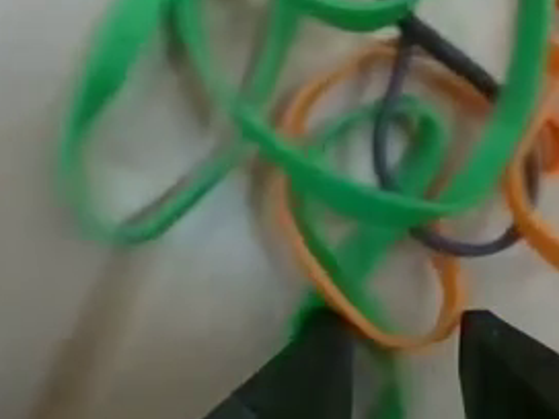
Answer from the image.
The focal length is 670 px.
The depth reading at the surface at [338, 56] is 107 mm.
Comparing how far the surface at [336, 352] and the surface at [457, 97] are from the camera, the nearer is the surface at [336, 352].
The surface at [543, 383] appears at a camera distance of 74 mm.
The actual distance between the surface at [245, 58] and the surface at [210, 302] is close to 37 mm.
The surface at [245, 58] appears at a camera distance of 102 mm.
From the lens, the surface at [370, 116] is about 108 mm away.
